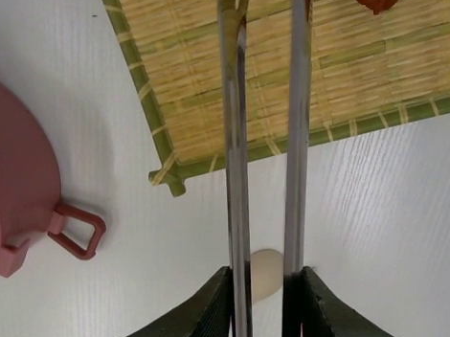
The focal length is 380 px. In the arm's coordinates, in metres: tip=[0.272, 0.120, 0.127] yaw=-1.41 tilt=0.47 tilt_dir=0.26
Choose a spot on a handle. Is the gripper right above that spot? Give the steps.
Handle: pixel (64, 212)
Going straight down, the gripper lands at: (275, 183)
Error right in the picture: about -0.147 m
Error up in the picture: about -0.021 m
Picture right, in the arm's axes = (cos(yaw), sin(yaw)) = (cos(-1.41), sin(-1.41)) = (0.160, -0.987)
Picture up, in the arm's axes = (-sin(yaw), cos(yaw)) = (0.987, 0.160)
Move = error right * picture right + error up * picture up = -0.147 * (0.160, -0.987) + (-0.021) * (0.987, 0.160) = (-0.044, 0.142) m
Goal = tip + move = (0.272, 0.120) + (-0.044, 0.142) = (0.228, 0.262) m
Length of the move = sqrt((-0.044)^2 + 0.142^2) = 0.149 m
Lined up (within 0.02 m)? 0.149 >= 0.02, so no
